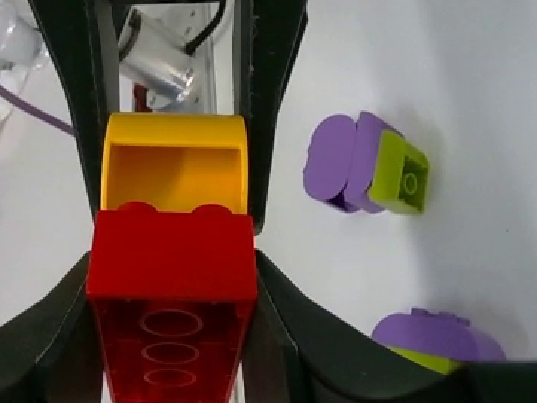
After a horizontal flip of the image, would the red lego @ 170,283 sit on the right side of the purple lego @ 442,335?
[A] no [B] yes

[B]

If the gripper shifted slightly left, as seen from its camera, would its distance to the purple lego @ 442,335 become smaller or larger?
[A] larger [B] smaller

[A]

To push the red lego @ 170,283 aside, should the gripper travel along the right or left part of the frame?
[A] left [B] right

[A]

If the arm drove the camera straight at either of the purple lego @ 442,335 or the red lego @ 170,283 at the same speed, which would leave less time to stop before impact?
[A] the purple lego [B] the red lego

[B]

